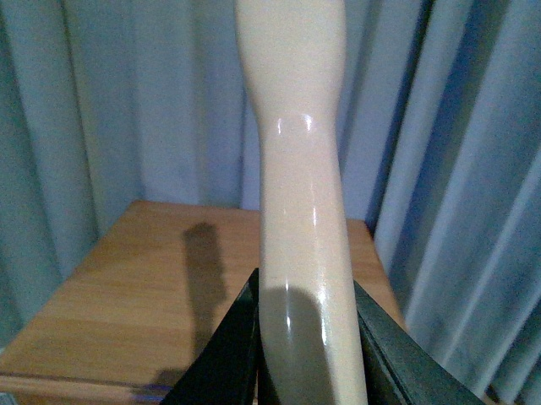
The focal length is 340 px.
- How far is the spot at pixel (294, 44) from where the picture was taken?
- The spot at pixel (294, 44) has a depth from the camera of 3.9 inches.
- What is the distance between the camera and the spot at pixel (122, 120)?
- The spot at pixel (122, 120) sits 23.8 inches from the camera.
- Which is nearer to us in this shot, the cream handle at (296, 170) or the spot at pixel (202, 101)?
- Between the cream handle at (296, 170) and the spot at pixel (202, 101), the one more in the foreground is the cream handle at (296, 170).
